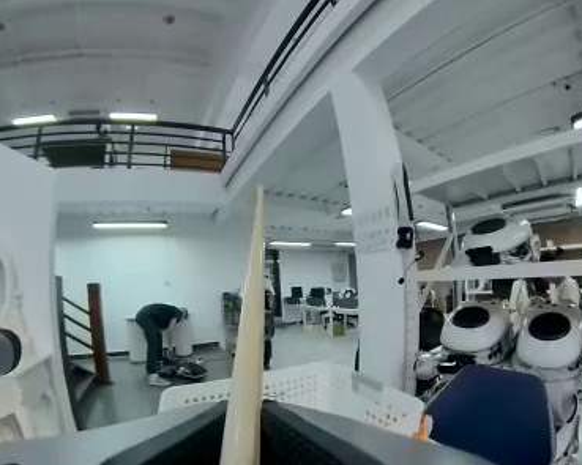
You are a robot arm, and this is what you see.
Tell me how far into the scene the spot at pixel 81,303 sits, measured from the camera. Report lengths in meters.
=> ~2.85 m
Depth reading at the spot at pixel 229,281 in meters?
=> ~4.32 m
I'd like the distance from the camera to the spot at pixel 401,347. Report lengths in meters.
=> ~1.03 m
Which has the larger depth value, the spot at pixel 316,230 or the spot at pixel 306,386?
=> the spot at pixel 316,230
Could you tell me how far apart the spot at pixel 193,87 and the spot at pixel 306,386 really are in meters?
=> ~6.04 m
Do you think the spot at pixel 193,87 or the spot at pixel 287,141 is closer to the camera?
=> the spot at pixel 287,141
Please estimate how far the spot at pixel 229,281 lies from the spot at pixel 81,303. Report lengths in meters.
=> ~2.68 m
